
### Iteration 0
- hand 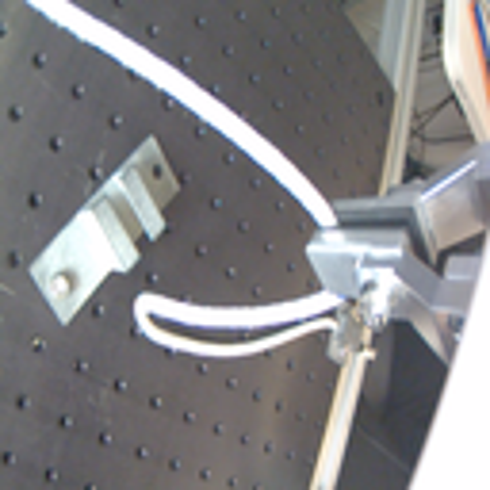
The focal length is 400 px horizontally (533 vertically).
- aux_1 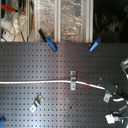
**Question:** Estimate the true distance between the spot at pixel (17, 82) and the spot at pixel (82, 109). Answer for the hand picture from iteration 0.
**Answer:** about 1.5 inches


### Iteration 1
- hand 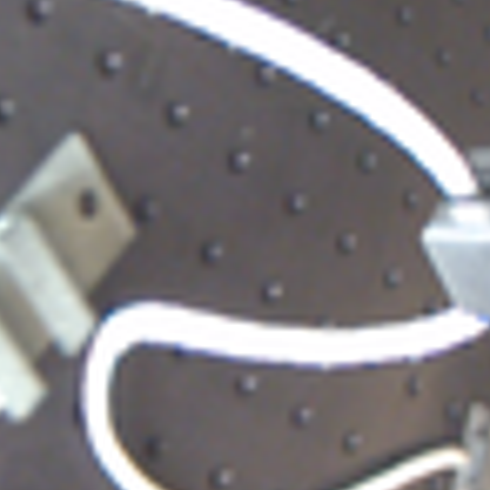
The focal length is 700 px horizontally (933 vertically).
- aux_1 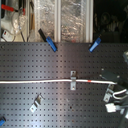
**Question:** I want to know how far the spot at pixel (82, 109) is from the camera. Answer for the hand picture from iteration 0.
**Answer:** about 8.0 inches

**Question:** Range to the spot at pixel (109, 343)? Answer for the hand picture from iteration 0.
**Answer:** about 8.5 inches

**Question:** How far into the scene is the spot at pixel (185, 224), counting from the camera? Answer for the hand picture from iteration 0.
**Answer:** about 9.6 inches

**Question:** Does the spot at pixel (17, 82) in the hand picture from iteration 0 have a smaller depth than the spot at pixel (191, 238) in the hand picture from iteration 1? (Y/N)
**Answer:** Y

